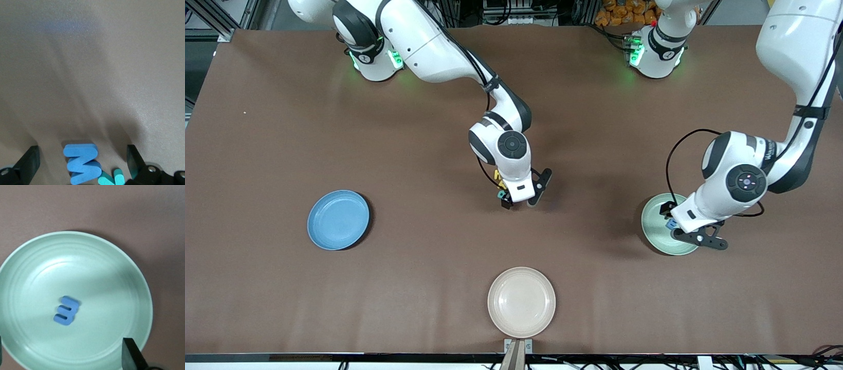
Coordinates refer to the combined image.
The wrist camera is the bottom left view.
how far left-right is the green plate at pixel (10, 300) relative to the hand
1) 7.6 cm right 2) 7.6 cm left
2)
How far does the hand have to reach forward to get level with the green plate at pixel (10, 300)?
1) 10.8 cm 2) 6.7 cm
1)
